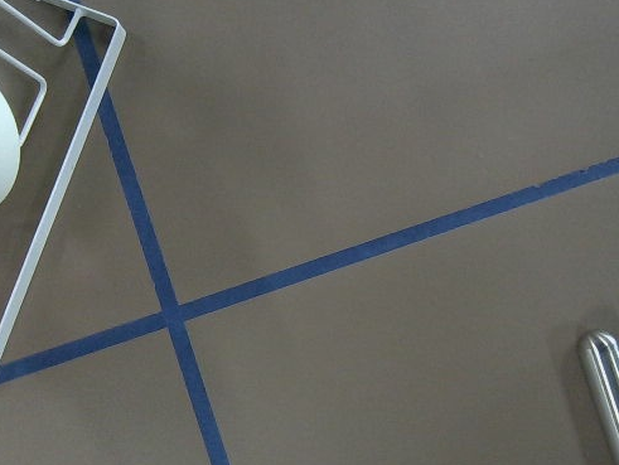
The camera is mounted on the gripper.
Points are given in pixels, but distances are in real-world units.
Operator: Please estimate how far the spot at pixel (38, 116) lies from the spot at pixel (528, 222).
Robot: Measured in 3D, the distance from the spot at pixel (38, 116) to the spot at pixel (528, 222) is 301 mm.
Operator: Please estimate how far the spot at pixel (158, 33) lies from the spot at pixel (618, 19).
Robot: Measured in 3D, the distance from the spot at pixel (158, 33) to the spot at pixel (618, 19) is 289 mm.
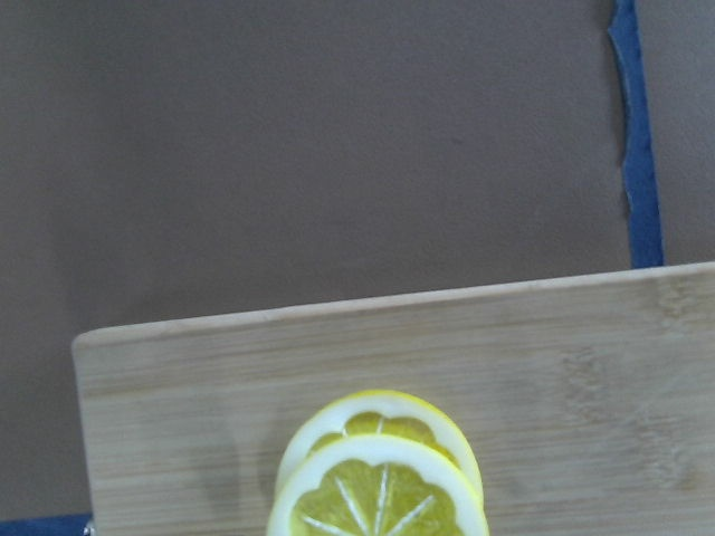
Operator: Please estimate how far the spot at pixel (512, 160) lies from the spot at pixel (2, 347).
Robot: Measured in 3D, the distance from the spot at pixel (512, 160) to the spot at pixel (2, 347) is 186 mm.
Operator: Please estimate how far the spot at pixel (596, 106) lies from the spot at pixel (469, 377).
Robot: Measured in 3D, the distance from the spot at pixel (596, 106) to the spot at pixel (469, 377) is 95 mm.
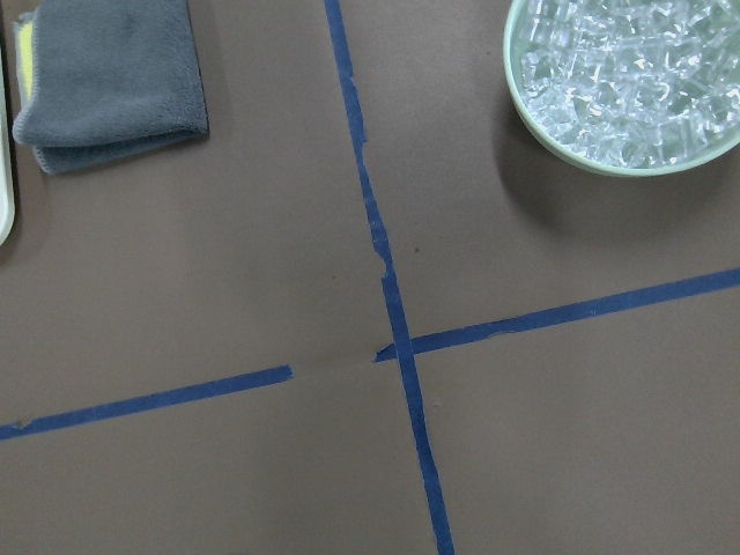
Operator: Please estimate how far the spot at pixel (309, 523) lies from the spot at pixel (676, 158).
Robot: Measured in 3D, the distance from the spot at pixel (309, 523) to the spot at pixel (676, 158) is 293 mm.
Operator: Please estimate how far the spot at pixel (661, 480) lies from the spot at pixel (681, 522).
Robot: Measured in 3D, the distance from the spot at pixel (661, 480) to the spot at pixel (681, 522) is 25 mm.
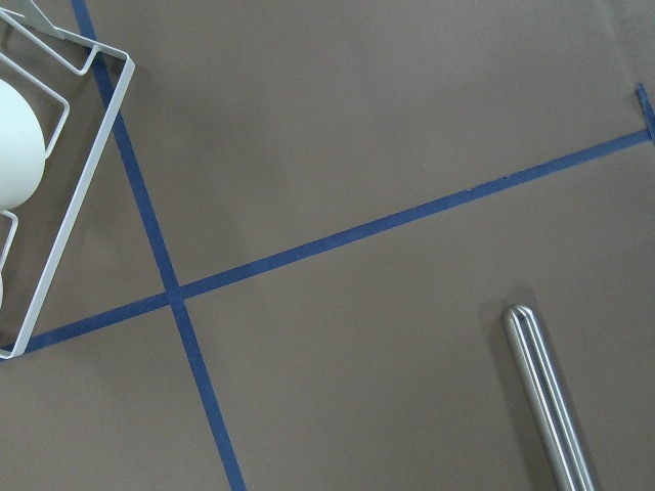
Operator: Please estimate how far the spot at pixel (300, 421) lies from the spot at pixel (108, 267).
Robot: Measured in 3D, the distance from the spot at pixel (300, 421) to the spot at pixel (108, 267) is 175 mm.
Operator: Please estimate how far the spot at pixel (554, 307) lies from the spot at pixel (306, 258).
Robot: Measured in 3D, the distance from the spot at pixel (554, 307) to the spot at pixel (306, 258) is 194 mm.
